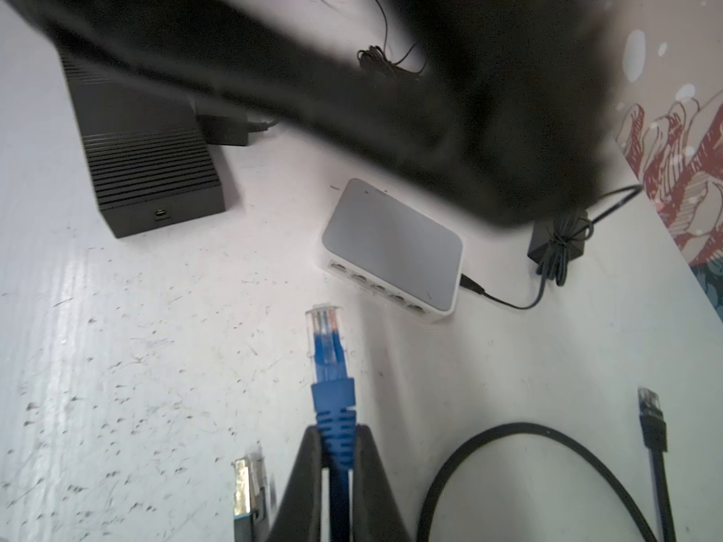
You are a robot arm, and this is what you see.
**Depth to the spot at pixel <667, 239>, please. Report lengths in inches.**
15.3

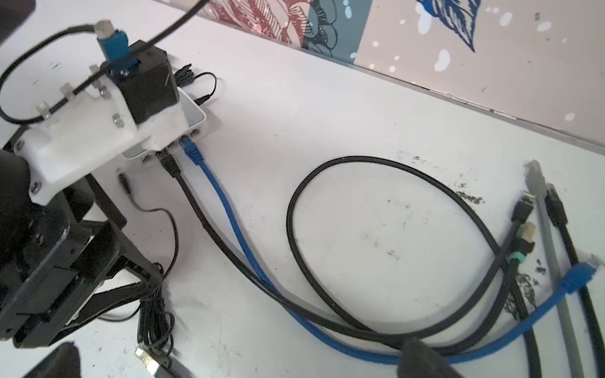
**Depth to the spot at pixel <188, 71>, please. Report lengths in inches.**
16.2

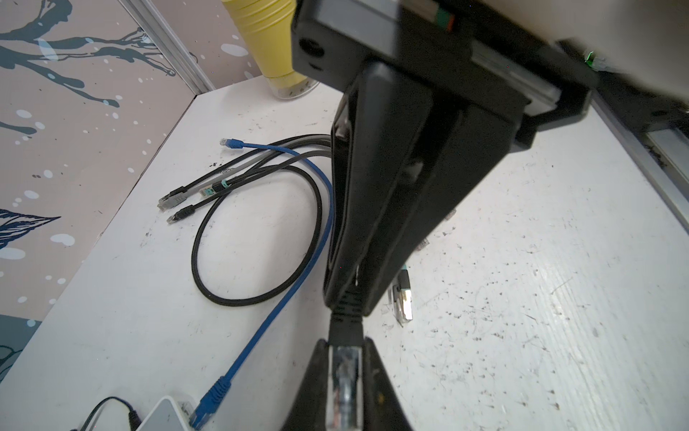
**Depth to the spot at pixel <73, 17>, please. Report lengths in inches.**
17.4

